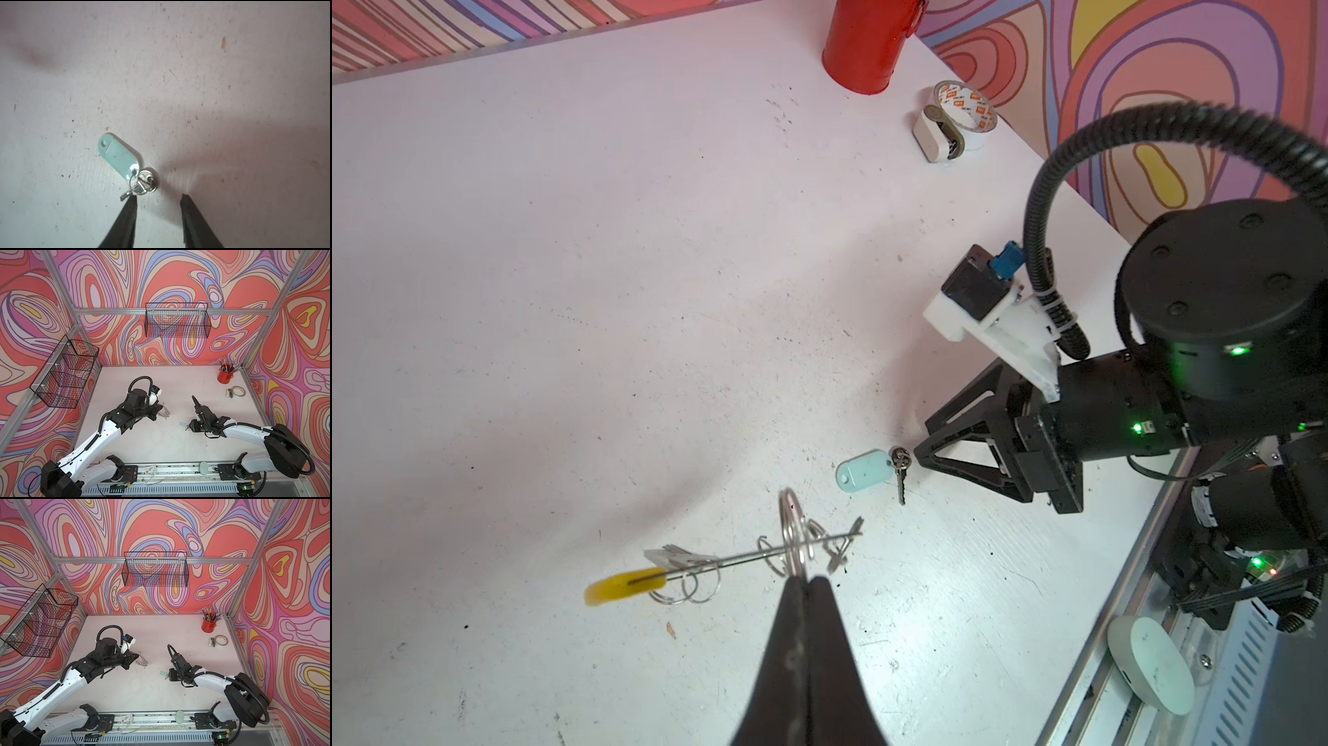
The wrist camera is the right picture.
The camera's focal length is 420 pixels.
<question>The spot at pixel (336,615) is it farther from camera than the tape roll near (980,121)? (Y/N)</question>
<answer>N</answer>
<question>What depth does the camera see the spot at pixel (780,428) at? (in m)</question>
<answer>The spot at pixel (780,428) sits about 0.324 m away.</answer>
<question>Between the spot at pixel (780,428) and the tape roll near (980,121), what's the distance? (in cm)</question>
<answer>Around 48.4 cm, point to point.</answer>
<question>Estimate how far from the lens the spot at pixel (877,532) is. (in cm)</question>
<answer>31.7 cm from the camera.</answer>
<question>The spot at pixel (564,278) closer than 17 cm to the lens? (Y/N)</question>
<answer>N</answer>
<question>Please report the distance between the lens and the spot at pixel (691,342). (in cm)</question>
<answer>32.8 cm or so.</answer>
